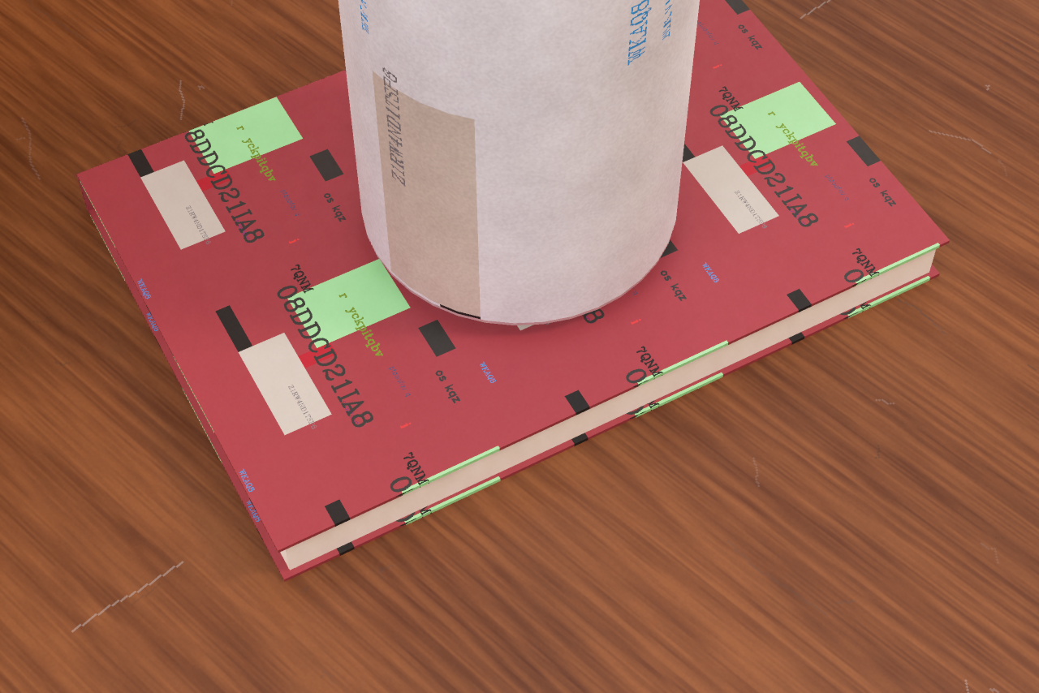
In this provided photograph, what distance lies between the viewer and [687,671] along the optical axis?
386 millimetres

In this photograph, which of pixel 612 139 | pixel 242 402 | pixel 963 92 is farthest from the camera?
pixel 963 92

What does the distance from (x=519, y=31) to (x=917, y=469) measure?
0.471 ft

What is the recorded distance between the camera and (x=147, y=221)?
0.438 m

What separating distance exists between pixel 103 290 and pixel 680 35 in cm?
15.9

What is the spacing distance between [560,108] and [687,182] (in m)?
0.092

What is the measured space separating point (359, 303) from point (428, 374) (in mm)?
26

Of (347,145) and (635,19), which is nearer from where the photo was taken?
(635,19)

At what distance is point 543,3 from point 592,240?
74 millimetres

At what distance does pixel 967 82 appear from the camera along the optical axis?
0.482 meters

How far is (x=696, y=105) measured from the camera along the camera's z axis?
459mm

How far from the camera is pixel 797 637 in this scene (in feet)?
1.282

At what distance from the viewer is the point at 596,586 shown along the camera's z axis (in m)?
0.398

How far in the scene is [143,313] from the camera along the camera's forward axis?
43.8 cm

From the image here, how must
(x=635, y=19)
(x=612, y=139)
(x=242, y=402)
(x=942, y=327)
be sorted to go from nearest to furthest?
(x=635, y=19) < (x=612, y=139) < (x=242, y=402) < (x=942, y=327)

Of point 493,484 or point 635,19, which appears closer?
point 635,19

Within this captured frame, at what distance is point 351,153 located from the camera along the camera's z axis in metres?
0.450

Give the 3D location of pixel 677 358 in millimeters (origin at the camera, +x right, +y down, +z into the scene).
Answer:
(35, 3, 415)

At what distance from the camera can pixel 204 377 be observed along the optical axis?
0.412 m

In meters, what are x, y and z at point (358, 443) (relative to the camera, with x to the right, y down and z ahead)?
(-0.035, 0.021, 0.402)

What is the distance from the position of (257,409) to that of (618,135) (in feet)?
0.334

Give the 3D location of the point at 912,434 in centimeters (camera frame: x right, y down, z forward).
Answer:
(8.9, 2.0, 42.0)
